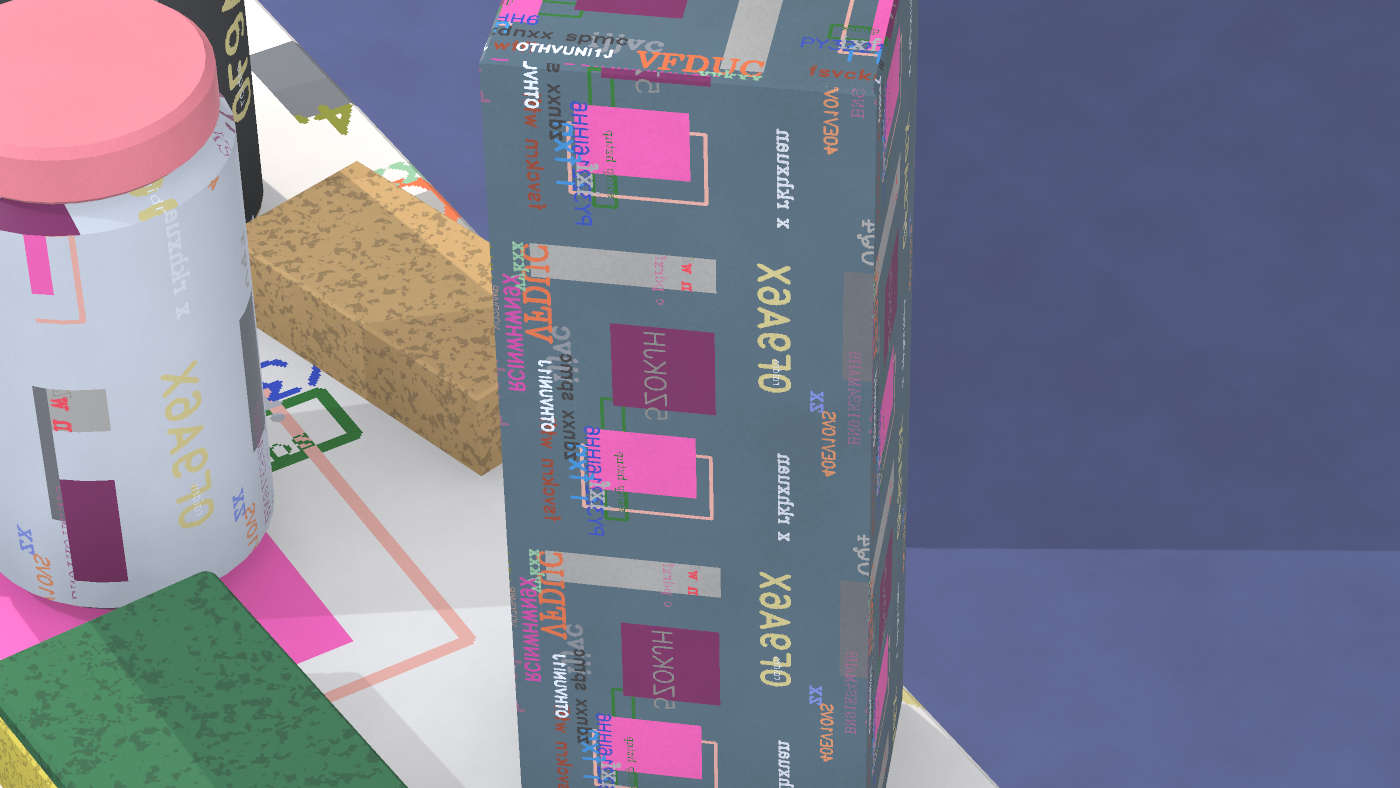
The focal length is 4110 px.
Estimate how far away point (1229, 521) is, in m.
2.03
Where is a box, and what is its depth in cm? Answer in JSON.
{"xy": [385, 305], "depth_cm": 100.9}
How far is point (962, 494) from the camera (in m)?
2.05
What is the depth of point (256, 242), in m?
1.03
